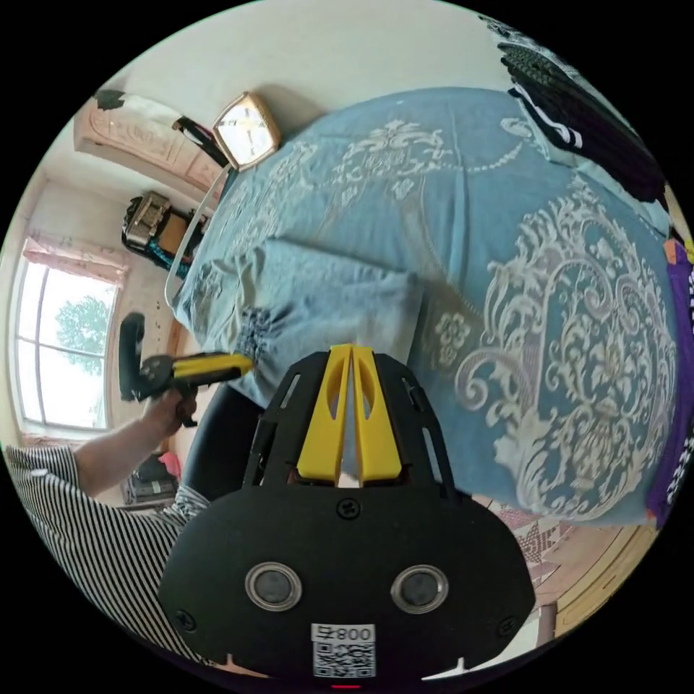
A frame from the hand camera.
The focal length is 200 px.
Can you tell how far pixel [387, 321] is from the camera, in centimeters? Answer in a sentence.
It's 30.1 cm away.
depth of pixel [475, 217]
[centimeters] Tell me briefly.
29.0 cm from the camera.
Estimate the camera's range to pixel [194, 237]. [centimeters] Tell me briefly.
Somewhere near 221.5 cm.
